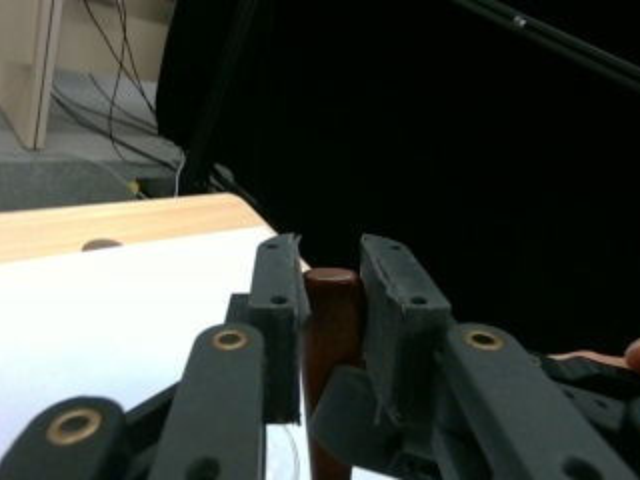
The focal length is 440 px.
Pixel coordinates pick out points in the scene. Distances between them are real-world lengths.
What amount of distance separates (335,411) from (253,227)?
539mm

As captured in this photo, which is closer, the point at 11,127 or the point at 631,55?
the point at 631,55

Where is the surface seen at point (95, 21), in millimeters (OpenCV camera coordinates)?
(-745, -726, 1383)

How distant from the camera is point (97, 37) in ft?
4.681

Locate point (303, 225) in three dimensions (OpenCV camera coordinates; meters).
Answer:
(-0.060, -0.052, 1.498)

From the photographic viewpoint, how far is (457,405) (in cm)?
7.1

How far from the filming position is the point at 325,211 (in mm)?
1424

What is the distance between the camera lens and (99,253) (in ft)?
1.371

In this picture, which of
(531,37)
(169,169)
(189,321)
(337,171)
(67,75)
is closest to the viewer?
(189,321)

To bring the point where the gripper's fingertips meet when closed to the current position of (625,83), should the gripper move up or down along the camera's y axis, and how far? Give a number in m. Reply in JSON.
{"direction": "up", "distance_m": 0.328}

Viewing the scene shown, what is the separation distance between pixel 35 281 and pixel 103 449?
14.96 inches

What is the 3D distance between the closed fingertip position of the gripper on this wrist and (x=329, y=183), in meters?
1.290

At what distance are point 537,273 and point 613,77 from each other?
0.461m

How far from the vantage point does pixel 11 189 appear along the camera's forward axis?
1.352m

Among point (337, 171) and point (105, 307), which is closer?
point (105, 307)

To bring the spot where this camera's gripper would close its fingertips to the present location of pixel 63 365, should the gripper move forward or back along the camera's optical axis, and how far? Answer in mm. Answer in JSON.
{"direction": "forward", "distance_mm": 202}

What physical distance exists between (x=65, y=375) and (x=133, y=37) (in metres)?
1.514

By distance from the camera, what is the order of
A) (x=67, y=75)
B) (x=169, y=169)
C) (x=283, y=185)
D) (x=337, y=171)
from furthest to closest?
(x=67, y=75), (x=169, y=169), (x=283, y=185), (x=337, y=171)

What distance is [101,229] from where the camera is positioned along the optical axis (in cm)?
47.3

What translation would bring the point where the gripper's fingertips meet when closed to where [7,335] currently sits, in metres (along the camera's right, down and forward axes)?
(-0.240, 0.064, 0.198)

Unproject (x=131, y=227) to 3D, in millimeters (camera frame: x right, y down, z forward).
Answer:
(-224, -15, 500)

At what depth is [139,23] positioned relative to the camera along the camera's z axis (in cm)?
147.5

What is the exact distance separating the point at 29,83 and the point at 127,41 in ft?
1.219

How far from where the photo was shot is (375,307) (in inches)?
3.64

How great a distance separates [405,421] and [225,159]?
1.634 meters

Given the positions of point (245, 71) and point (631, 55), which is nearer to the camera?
point (631, 55)

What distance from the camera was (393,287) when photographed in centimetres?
8.6
